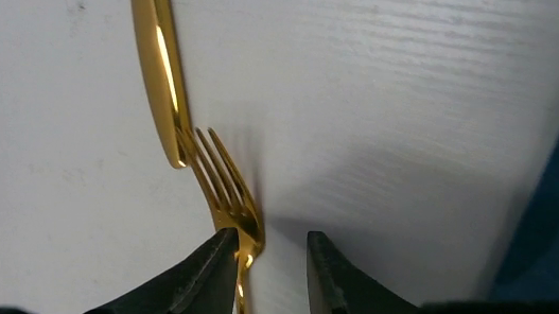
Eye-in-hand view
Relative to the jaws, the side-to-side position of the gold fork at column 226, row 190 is 2 cm to the left.
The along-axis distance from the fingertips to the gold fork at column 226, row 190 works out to 2 cm.
